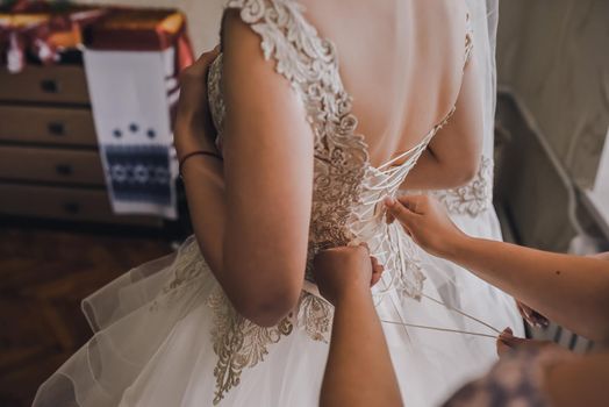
(1) How far off is the red string bracelet at (196, 154) from whoever took this picture? Use cm. A rough figure will do. Write numbers in words.
Solution: one hundred eight centimetres
